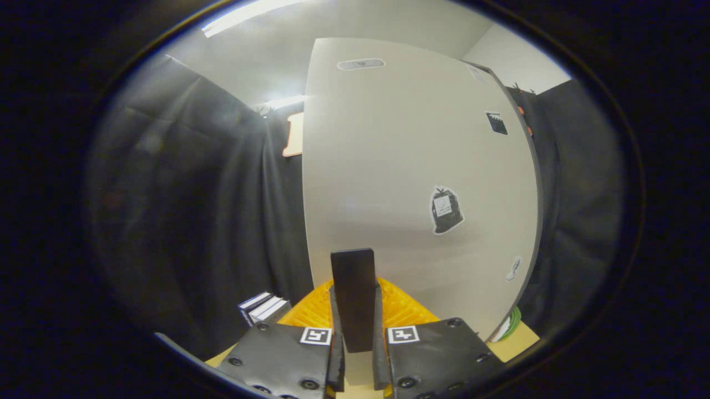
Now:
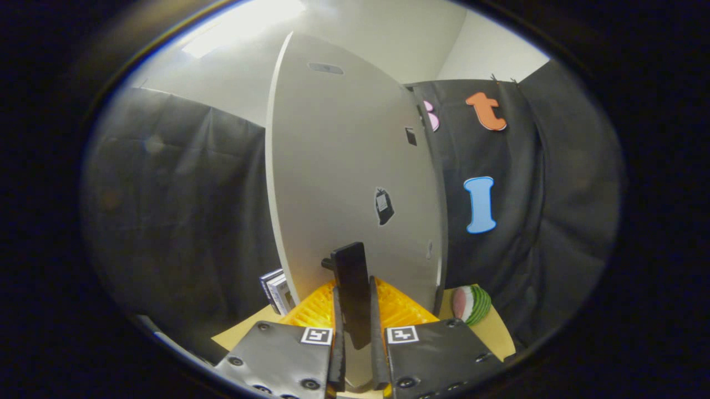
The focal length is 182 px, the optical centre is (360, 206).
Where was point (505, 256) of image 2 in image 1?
hidden
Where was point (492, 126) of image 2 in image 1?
hidden
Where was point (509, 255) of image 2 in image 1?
hidden
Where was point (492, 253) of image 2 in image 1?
hidden
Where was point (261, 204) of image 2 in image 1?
[242, 201]
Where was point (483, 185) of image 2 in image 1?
hidden
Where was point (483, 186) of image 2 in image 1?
hidden
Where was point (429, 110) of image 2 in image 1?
hidden
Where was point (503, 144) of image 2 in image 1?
hidden
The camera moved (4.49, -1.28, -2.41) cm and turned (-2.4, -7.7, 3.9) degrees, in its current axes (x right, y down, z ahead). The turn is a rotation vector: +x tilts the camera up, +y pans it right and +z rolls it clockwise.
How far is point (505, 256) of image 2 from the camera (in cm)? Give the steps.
In image 1: hidden, so can't triangulate
Depth ≈ 60.6 cm
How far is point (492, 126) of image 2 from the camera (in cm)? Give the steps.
In image 1: hidden, so can't triangulate
Depth ≈ 54.8 cm
